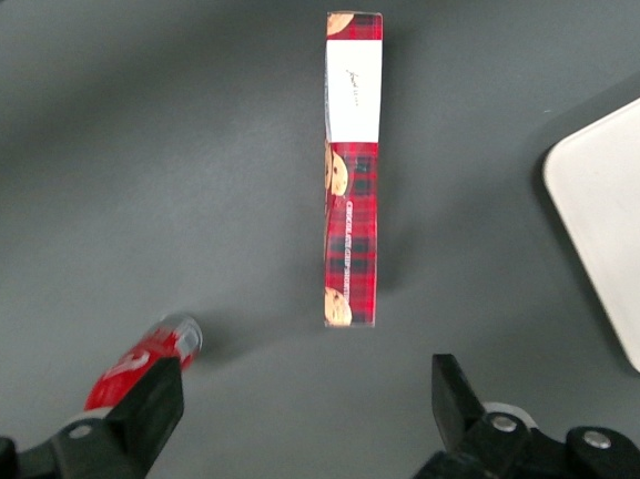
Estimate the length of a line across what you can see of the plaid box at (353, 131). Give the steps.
Physical size ≈ 23.2 cm
Opposite edges: (352, 324), (354, 12)
Size in the image = √((354 - 352)² + (324 - 12)²) = 312 px
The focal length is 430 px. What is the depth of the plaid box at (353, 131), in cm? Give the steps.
Depth = focal length × physical size / size in the image = 430 × 23.2 / 312 = 32.0 cm
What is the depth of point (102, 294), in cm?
41.7
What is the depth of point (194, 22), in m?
0.389
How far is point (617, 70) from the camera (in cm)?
39.3
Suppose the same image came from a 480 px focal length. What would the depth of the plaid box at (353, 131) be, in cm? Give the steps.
Depth = focal length × physical size / size in the image = 480 × 23.2 / 312 = 35.7 cm
